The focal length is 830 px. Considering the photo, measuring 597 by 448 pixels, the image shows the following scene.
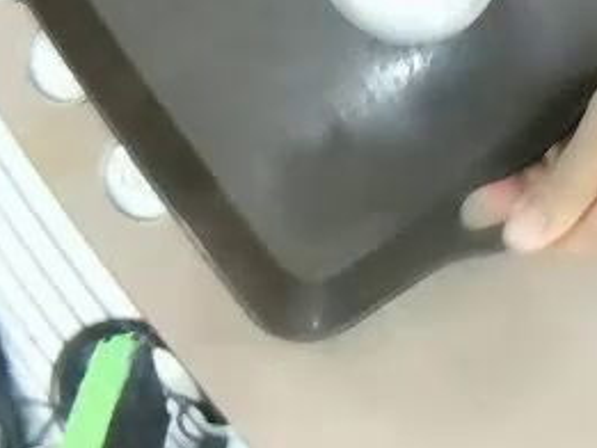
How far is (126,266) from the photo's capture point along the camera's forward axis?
0.618m

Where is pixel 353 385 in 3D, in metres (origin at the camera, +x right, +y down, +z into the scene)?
(0.038, 0.118, 0.604)

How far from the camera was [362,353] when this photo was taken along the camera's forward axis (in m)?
0.599

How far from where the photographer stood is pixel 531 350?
575 millimetres

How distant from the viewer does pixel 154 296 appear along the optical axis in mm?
619

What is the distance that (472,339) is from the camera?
1.906 ft

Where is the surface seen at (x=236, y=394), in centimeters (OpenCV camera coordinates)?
(-4.9, 12.9, 62.3)

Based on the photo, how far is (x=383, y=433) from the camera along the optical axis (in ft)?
1.995

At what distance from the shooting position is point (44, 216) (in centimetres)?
77.9

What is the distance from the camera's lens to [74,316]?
79.5 centimetres

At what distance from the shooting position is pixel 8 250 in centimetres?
79.6

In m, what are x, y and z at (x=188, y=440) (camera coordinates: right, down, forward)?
(-0.110, 0.210, 0.792)
